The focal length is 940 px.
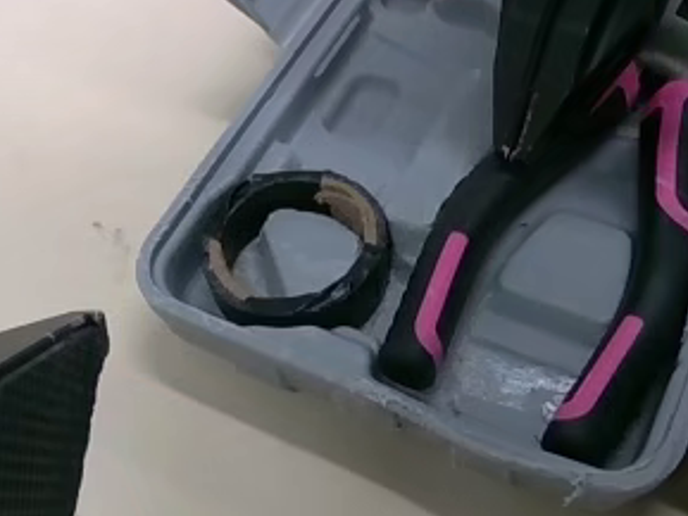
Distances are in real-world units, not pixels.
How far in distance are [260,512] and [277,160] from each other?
0.087 meters

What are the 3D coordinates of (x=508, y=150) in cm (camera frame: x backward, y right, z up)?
(-21.1, 3.6, 2.4)

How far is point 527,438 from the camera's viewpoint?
187 mm

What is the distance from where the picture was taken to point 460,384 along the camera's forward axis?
0.194 m

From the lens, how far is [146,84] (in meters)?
0.269

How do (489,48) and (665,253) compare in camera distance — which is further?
(489,48)

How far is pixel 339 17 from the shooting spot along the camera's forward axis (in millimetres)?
253

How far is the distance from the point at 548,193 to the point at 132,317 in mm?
102

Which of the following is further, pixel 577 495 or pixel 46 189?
pixel 46 189

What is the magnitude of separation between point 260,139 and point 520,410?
91 mm

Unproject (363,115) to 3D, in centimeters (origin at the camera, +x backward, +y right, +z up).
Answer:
(-24.1, 0.4, 3.7)

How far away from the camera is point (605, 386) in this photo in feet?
0.595

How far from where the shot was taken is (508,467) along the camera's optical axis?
0.174m

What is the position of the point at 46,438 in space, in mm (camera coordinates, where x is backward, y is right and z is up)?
(-83, -27, -16)

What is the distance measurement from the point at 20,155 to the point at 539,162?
0.140 meters

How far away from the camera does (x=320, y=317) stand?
0.658 feet

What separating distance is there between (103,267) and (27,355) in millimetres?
150

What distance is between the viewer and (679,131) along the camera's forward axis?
220 millimetres

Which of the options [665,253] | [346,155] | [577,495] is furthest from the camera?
[346,155]

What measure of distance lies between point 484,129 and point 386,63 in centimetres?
3.7

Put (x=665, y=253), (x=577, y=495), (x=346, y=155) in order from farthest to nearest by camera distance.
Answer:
(x=346, y=155)
(x=665, y=253)
(x=577, y=495)

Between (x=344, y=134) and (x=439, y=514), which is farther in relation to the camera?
(x=344, y=134)

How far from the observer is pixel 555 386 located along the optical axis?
0.633 ft
